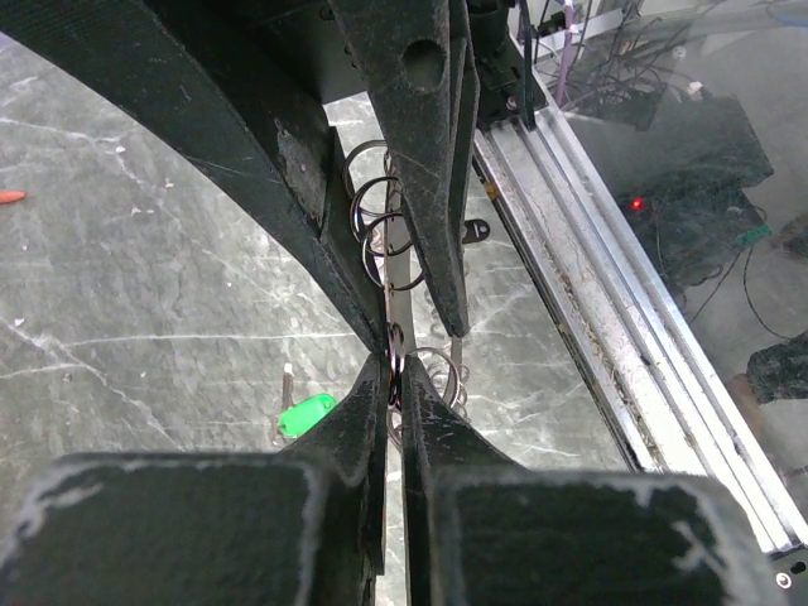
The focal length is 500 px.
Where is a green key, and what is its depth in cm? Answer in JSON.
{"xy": [304, 415], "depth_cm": 40.8}
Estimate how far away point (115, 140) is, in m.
0.51
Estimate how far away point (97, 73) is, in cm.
7.9
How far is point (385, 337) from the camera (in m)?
0.15
